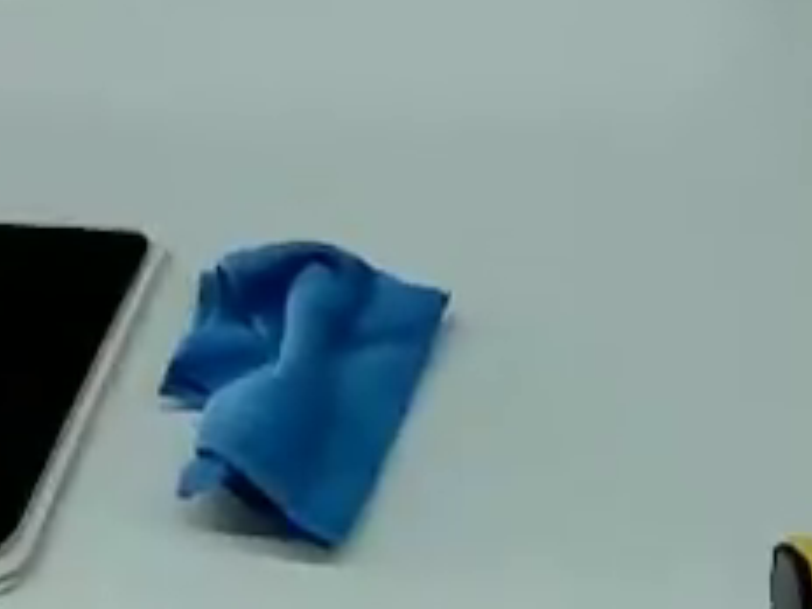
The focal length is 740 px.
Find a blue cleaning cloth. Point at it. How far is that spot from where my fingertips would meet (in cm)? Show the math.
Where the fingertips would meet: at (377, 522), depth: about 12.8 cm
Blue cleaning cloth: at (299, 358), depth: about 23.1 cm
Ahead = object depth - fingertip depth = 23.1 - 12.8 = 10.3 cm
Right of the fingertips: about -1.7 cm
Down from the fingertips: about -1.2 cm
Straight-line distance = sqrt(ahead^2 + right^2 + down^2) = sqrt(10.3^2 + (-1.7)^2 + (-1.2)^2) = 10.5 cm
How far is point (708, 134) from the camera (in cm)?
33.9
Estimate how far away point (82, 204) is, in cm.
34.4
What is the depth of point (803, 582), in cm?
8.3
